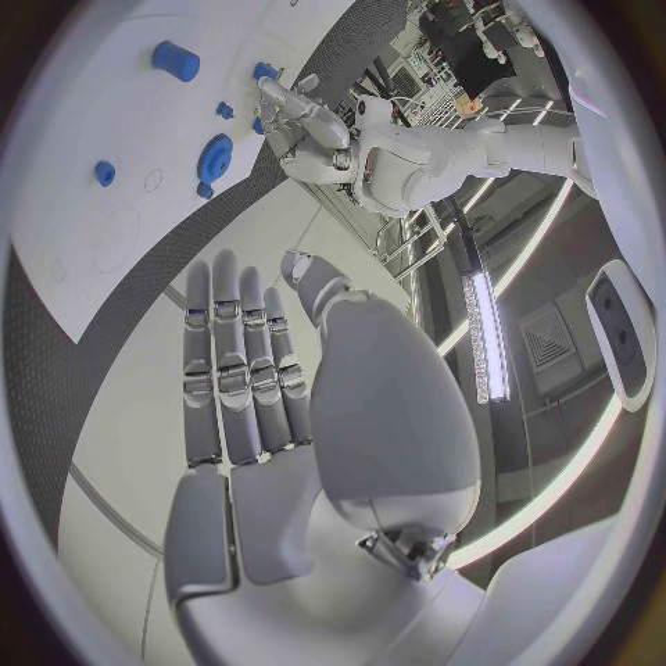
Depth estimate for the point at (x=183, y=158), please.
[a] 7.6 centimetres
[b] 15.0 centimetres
b
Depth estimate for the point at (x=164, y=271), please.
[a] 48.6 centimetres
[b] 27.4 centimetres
b
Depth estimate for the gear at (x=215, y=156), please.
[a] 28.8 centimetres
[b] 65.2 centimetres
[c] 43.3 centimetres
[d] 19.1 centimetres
d
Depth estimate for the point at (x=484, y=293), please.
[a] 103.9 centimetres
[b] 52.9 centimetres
b
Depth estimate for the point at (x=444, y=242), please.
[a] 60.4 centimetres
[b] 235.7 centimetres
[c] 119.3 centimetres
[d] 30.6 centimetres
c
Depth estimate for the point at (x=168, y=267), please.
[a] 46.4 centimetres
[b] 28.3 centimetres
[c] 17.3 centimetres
b
